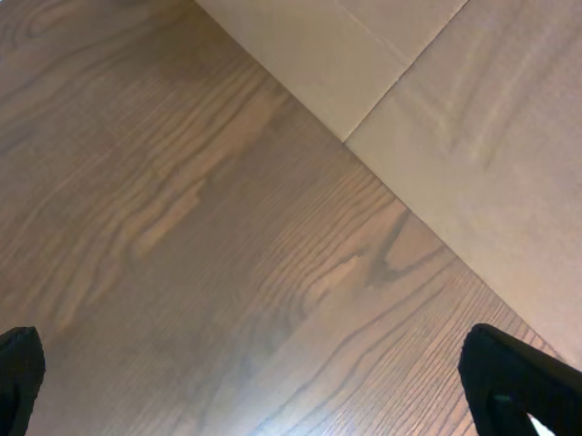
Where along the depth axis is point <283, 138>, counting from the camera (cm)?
Roughly 48.8 centimeters

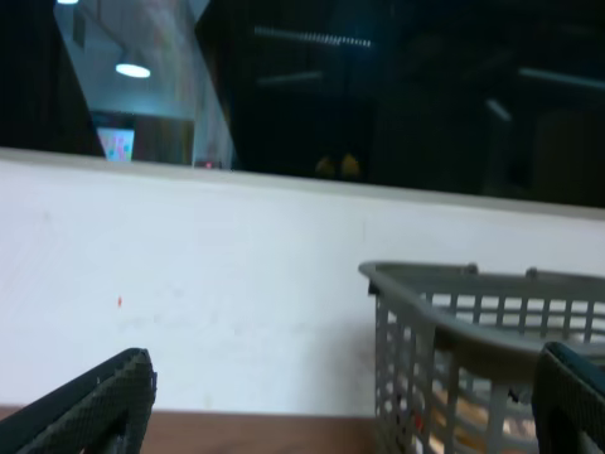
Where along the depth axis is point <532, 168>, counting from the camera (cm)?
Roughly 70.5 centimeters

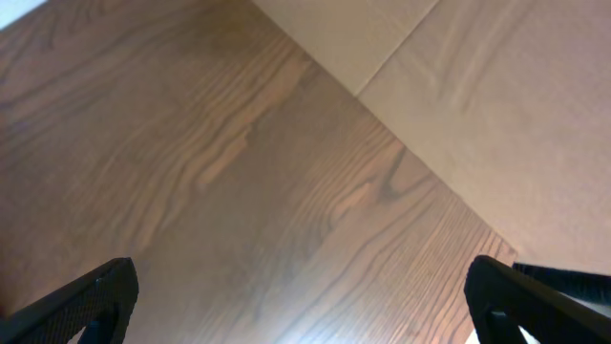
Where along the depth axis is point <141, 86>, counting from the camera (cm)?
Roughly 45.1 centimeters

